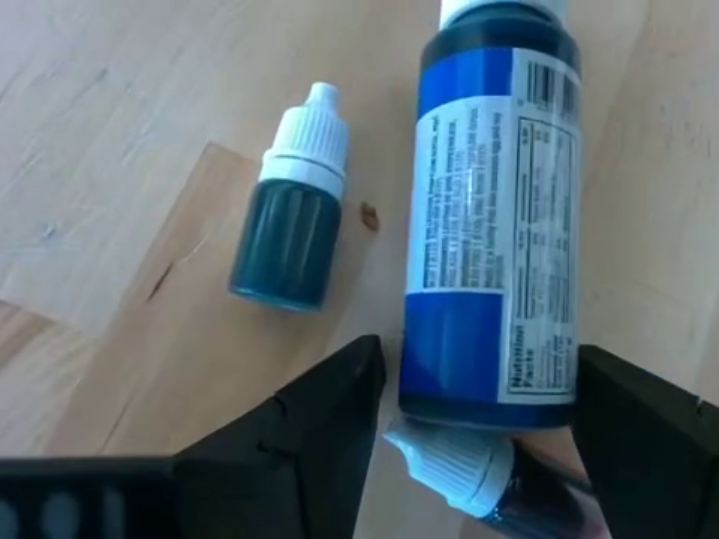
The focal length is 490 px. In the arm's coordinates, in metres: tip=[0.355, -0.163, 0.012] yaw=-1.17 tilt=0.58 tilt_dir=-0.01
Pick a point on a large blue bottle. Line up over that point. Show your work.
Large blue bottle: at (492, 225)
Going straight down, the gripper lands at: (472, 359)
Error right in the picture ≈ -0.008 m, ignoring height (the point only appears right of the landing spot because of the viewpoint)
Error up in the picture ≈ 0.022 m
Picture right, in the arm's axes = (cos(yaw), sin(yaw)) = (cos(-1.17), sin(-1.17)) = (0.390, -0.921)
Picture up, in the arm's axes = (-sin(yaw), cos(yaw)) = (0.921, 0.390)
Move = error right × picture right + error up × picture up = -0.008 × (0.390, -0.921) + 0.022 × (0.921, 0.390) = (0.017, 0.016) m
New position = tip + move = (0.355, -0.163) + (0.017, 0.016) = (0.372, -0.147) m
Distance to move = √(0.017² + 0.016²) = 0.023 m
Already lined up (within 0.02 m)? 0.023 ≥ 0.02, so no
